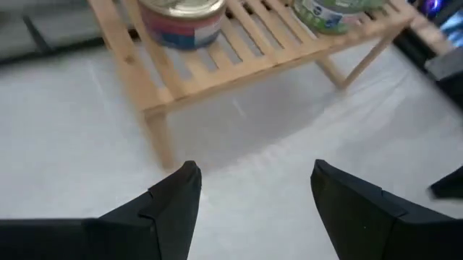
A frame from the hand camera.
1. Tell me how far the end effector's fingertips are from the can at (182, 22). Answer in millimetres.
159 mm.
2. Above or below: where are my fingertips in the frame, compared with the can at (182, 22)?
Below.
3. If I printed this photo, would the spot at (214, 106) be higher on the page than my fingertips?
Yes.
